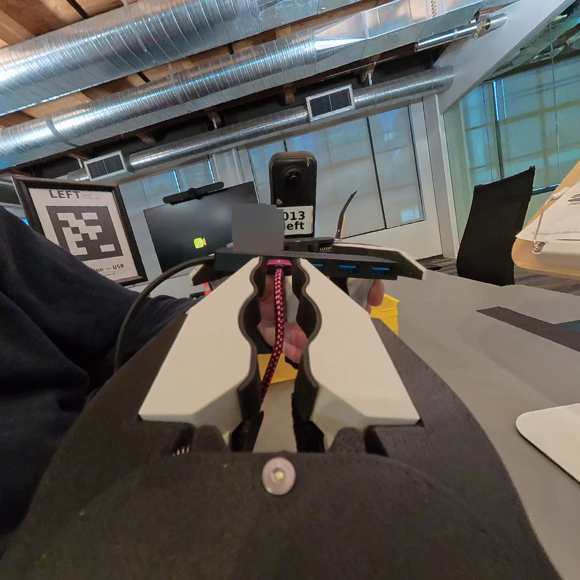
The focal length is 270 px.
From where the picture was taken, the spot at pixel [341, 347] is about 3.3 in away.
The spot at pixel [399, 401] has a depth from the camera of 2.7 in.
Between the spot at pixel [182, 48] and the spot at pixel [128, 368], the nearer to the camera turns out to be the spot at pixel [128, 368].
